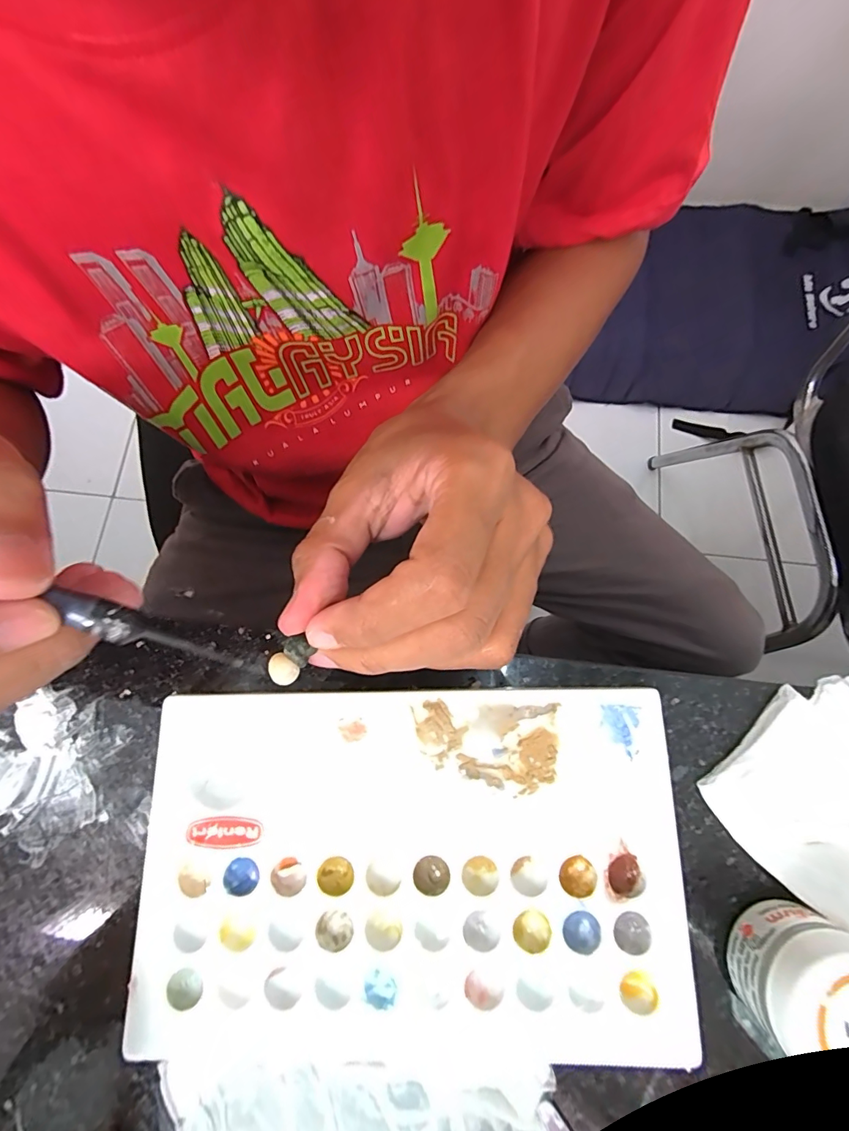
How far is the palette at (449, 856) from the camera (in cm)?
13.1
